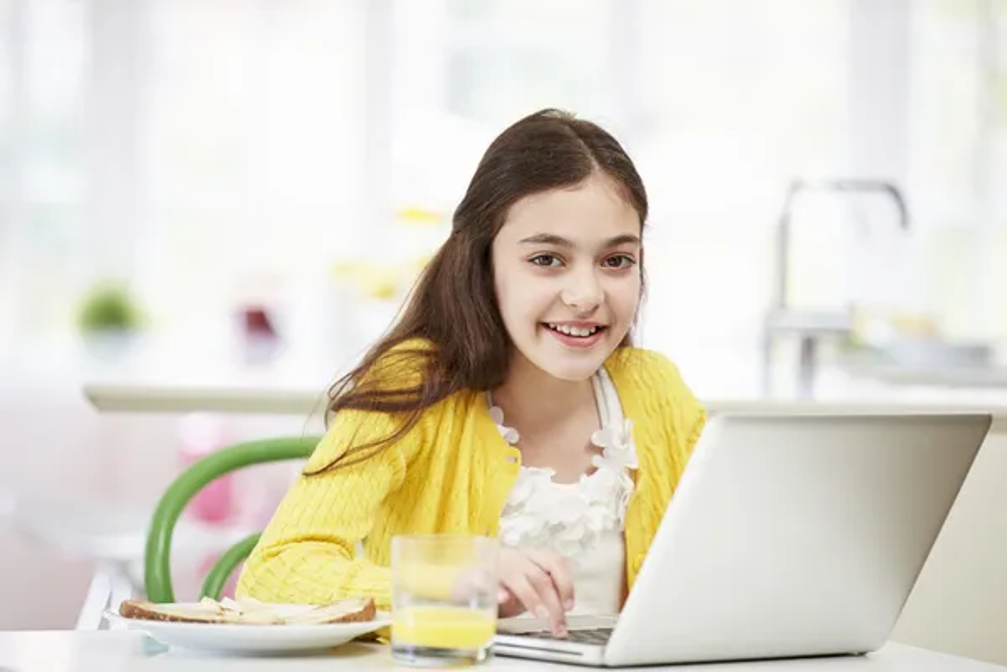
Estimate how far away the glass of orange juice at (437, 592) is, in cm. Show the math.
Endpoints: (443, 534), (443, 665)
Actual size ≈ 9.7 cm
Size in pixels = 665 - 534 = 131 px
Focal length ≈ 2580 px
Distance = focal length * actual size / size in pixels = 2580 * 9.7 / 131 = 191.0 cm
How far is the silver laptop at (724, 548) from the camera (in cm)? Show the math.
Endpoints: (494, 651), (989, 420)
Actual size ≈ 41.5 cm
Size in pixels = sqrt((989 - 494)^2 + (651 - 420)^2) = 546 px
Distance = focal length * actual size / size in pixels = 2580 * 41.5 / 546 = 196.1 cm
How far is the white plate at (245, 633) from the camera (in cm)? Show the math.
Endpoints: (107, 619), (388, 624)
Actual size ≈ 21.5 cm
Size in pixels = sqrt((388 - 107)^2 + (624 - 619)^2) = 281 px
Distance = focal length * actual size / size in pixels = 2580 * 21.5 / 281 = 197.4 cm
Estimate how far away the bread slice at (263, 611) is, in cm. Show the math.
Endpoints: (118, 611), (377, 611)
Actual size ≈ 20.3 cm
Size in pixels = 377 - 118 = 259 px
Distance = focal length * actual size / size in pixels = 2580 * 20.3 / 259 = 202.2 cm
